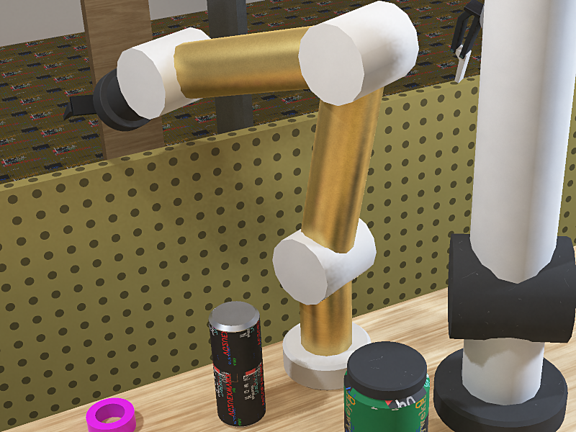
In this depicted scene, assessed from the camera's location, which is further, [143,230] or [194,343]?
[194,343]

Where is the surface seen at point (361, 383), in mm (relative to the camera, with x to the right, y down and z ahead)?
(69, 157, 890)

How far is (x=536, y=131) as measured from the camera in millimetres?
835

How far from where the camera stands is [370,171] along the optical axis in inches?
56.07

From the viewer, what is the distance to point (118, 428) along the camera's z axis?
100.6 cm

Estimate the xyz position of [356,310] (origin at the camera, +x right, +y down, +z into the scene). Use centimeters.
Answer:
(11.1, 15.3, 153.2)

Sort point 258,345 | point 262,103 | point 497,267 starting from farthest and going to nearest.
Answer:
point 262,103
point 258,345
point 497,267

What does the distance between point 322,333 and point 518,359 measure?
0.218 metres

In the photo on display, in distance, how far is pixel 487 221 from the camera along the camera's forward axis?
2.945 ft

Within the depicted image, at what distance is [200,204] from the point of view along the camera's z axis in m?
1.316

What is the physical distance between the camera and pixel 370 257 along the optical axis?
1.043 m

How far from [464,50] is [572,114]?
42.5 cm

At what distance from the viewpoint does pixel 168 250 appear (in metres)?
1.324

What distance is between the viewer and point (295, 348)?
1087 millimetres

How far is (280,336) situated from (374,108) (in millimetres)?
650

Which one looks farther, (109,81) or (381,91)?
(109,81)

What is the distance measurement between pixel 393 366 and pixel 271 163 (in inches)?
19.60

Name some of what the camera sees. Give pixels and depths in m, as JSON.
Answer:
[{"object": "can", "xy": [237, 363], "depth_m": 0.979}]
